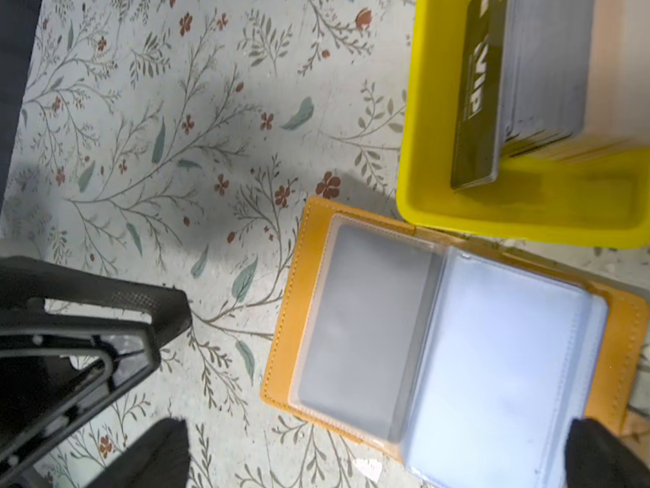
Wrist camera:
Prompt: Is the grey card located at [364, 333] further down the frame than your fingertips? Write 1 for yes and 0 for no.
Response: 0

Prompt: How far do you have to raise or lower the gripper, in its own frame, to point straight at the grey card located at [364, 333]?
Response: Down 2.7 inches

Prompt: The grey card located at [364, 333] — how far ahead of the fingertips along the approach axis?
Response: Approximately 4.1 inches

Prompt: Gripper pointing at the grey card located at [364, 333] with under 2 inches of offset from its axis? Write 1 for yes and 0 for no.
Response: 0

